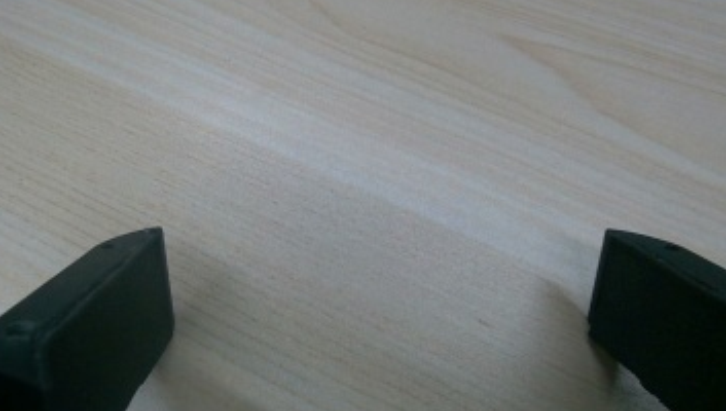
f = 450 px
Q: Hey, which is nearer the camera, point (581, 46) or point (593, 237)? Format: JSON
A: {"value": "point (593, 237)"}
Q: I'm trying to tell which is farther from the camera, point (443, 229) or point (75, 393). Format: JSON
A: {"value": "point (443, 229)"}
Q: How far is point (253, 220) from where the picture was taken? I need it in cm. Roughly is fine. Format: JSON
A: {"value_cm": 11}
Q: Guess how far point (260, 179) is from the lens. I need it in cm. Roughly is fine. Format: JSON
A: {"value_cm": 11}
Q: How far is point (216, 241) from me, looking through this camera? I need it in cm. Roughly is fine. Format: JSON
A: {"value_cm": 10}
